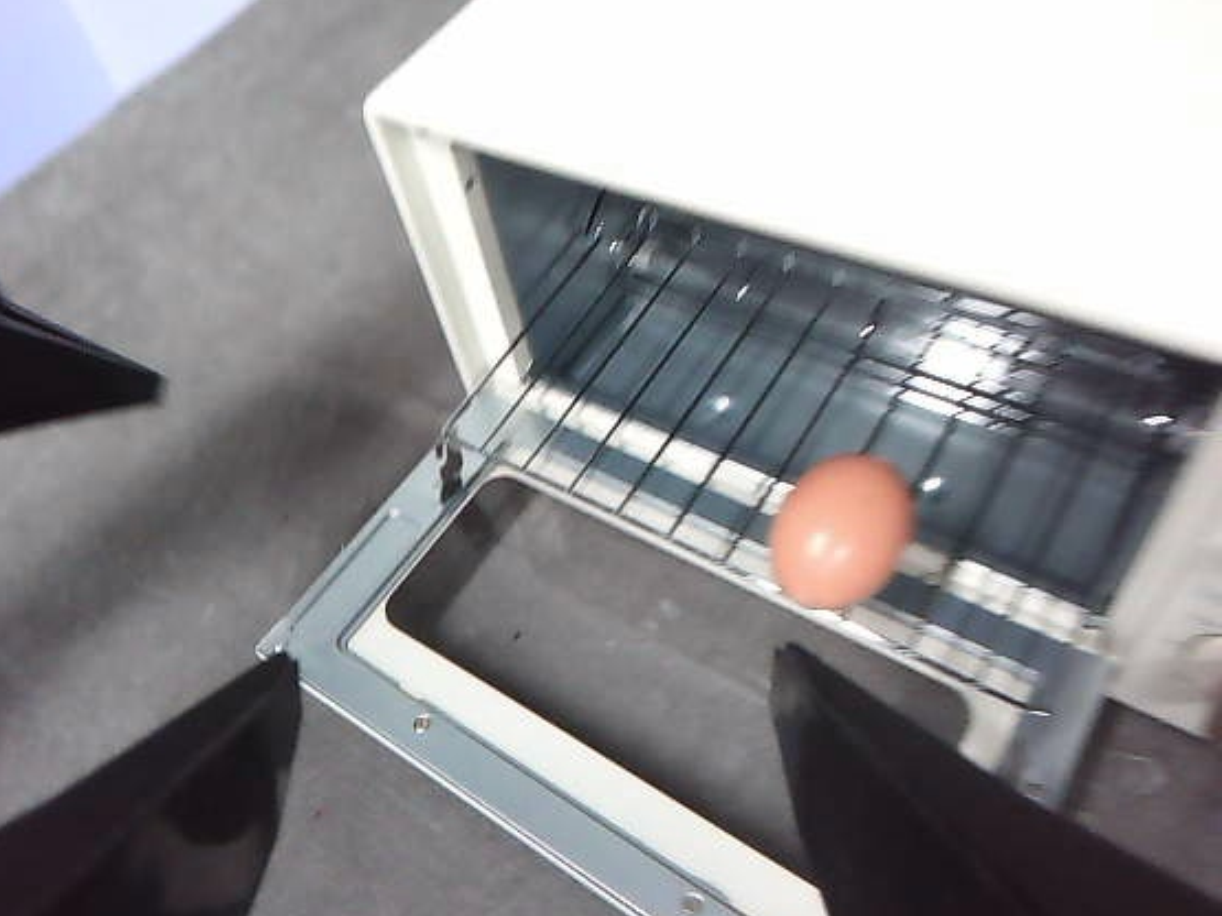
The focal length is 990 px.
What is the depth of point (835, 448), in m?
0.450
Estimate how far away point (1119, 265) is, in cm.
24.7
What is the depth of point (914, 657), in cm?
38.4
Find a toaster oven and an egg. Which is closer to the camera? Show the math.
Toaster oven: pixel (769, 197), depth ≈ 28.7 cm
Egg: pixel (842, 531), depth ≈ 33.4 cm
Comparison: 28.7 < 33.4
Closer: toaster oven
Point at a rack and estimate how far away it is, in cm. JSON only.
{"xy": [690, 362], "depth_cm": 49.5}
